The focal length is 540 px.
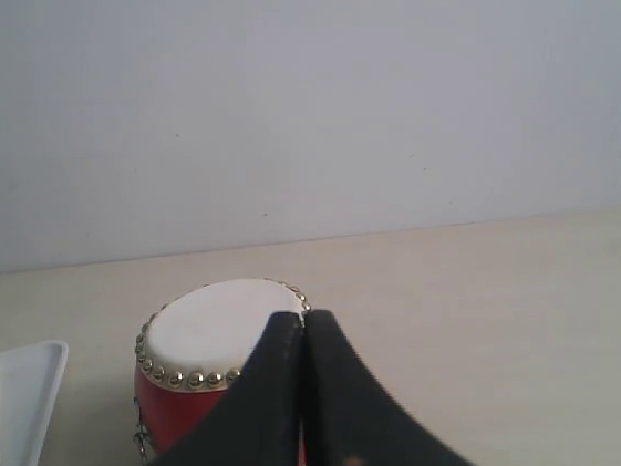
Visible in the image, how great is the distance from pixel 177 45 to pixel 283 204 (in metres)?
0.228

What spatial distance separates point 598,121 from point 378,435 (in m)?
0.663

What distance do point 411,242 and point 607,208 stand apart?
244mm

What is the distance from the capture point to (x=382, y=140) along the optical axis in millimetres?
650

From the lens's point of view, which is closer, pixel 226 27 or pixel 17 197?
pixel 226 27

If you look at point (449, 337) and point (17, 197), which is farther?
point (17, 197)

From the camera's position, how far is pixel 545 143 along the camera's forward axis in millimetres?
646

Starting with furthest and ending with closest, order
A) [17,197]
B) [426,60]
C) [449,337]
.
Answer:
[17,197]
[426,60]
[449,337]

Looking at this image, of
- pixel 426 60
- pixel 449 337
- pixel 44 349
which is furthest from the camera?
pixel 426 60

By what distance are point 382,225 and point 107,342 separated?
0.352 m

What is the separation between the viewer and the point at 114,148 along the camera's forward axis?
0.667 metres

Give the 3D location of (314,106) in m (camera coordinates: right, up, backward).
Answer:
(0.005, 0.148, -0.634)

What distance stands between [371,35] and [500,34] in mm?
139

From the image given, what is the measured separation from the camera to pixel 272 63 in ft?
2.005

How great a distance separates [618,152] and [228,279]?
1.578 feet

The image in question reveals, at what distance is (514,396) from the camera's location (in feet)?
1.372

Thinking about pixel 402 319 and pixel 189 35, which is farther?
pixel 189 35

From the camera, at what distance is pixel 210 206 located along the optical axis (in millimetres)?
699

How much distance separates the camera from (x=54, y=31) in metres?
0.602

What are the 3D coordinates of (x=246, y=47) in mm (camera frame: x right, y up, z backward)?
(-72, 210, -603)

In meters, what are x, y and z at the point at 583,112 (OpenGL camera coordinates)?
(0.311, 0.138, -0.628)

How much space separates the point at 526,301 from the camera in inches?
20.72

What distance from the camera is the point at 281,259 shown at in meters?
0.676
